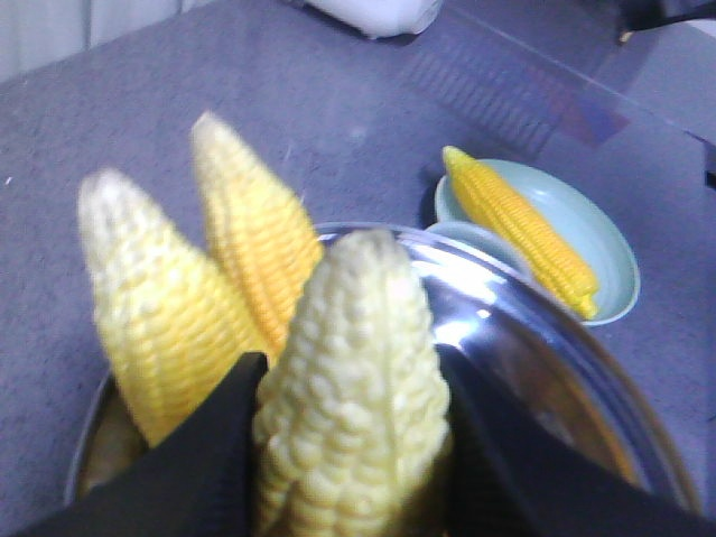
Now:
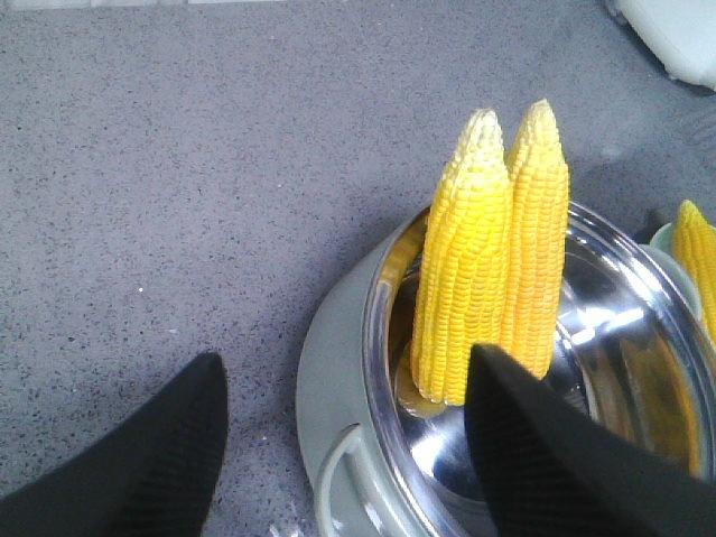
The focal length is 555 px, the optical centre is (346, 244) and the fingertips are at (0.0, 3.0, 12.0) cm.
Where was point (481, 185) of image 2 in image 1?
[157, 302]
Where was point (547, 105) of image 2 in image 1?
[212, 123]
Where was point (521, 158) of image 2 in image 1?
[218, 214]
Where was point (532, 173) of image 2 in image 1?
[244, 226]
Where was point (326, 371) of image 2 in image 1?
out of view
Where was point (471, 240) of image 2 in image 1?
[193, 392]
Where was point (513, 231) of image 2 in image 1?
[264, 321]
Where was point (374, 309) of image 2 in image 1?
out of view
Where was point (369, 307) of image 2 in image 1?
out of view
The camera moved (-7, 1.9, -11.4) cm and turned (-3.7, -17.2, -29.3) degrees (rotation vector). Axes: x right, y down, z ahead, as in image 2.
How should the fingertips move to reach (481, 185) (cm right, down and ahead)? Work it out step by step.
In image 1: (157, 302)
Lens distortion: small
With the camera's turn undone = (157, 302) rotated by (3.7, 17.2, 29.3) degrees = (329, 211)
Disparity in x = 329 - 481 = -152 px
Pixels from centre = 329 - 346 = -17 px
Depth = (focal length * move right - pixels from centre * move ahead) / disparity = (555 * (-7) - (-17) * (-11.4)) / (-152) = (-3885 - 193.8) / (-152) = -4078.8 / (-152) = 26.8 cm
Right of the camera = (x - centre x) * depth / focal length = (481 - 346) * 26.8 / 555 = 6.5 cm
Down from the camera = (y - centre y) * depth / focal length = (185 - 244) * 26.8 / 555 = -2.8 cm
Offset = (right, down, depth) - fingertips = (6.5, -2.8, 26.8) - (0.0, 3.0, 12.0) = (6.5, -5.8, 14.8) cm
Between the fingers? no
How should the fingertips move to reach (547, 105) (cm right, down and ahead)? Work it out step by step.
In image 1: (212, 123)
Lens distortion: small
With the camera's turn undone = (212, 123) rotated by (3.7, 17.2, 29.3) degrees = (459, 79)
Disparity in x = 459 - 547 = -88 px
Pixels from centre = 459 - 346 = 113 px
Depth = (focal length * move right - pixels from centre * move ahead) / disparity = (555 * (-7) - 113 * (-11.4)) / (-88) = (-3885 - (-1288.2)) / (-88) = -2596.8 / (-88) = 29.5 cm
Right of the camera ~ 10.5 cm
Down from the camera ~ -7.3 cm
Offset = (right, down, depth) - fingertips = (10.5, -7.3, 29.5) - (0.0, 3.0, 12.0) = (10.5, -10.3, 17.5) cm
Between the fingers? no
